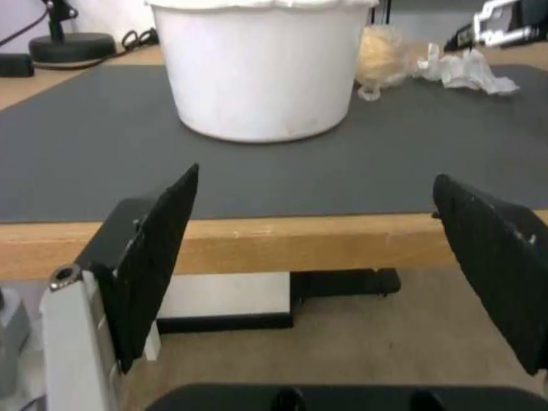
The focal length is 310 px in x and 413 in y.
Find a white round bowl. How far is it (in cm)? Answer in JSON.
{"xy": [261, 62], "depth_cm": 24.8}
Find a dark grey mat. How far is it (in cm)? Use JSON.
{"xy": [82, 157], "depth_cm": 26.6}
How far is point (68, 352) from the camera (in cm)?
6.1
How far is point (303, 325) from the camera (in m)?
1.138
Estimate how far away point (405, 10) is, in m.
2.795
